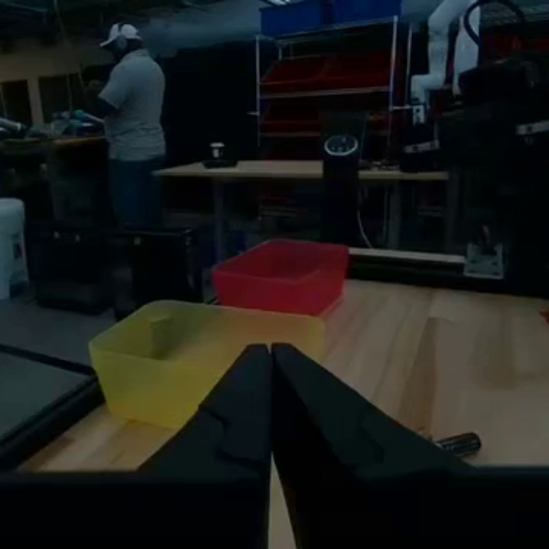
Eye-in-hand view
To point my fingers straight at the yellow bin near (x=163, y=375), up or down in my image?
Down
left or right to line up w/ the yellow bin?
Left
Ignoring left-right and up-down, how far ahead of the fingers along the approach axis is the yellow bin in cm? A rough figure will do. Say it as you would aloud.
Twenty-five centimetres
